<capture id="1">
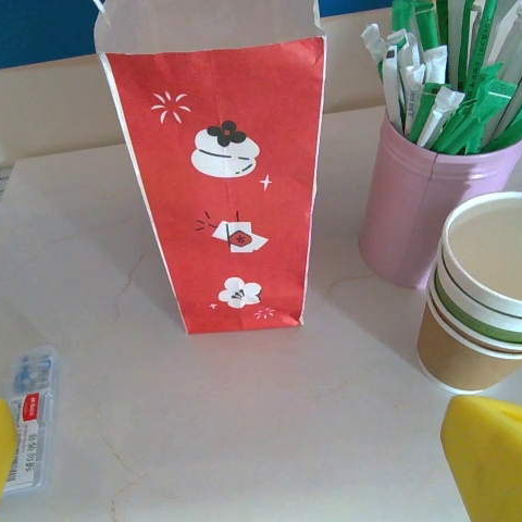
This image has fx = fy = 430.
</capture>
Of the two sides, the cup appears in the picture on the right.
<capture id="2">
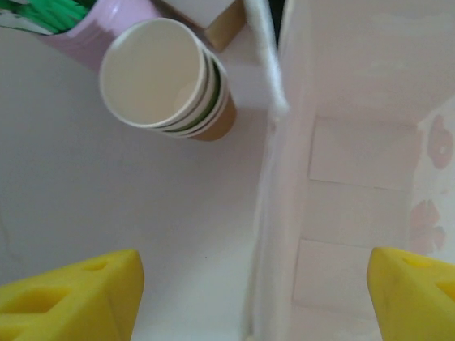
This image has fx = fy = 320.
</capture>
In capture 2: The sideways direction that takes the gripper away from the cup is right.
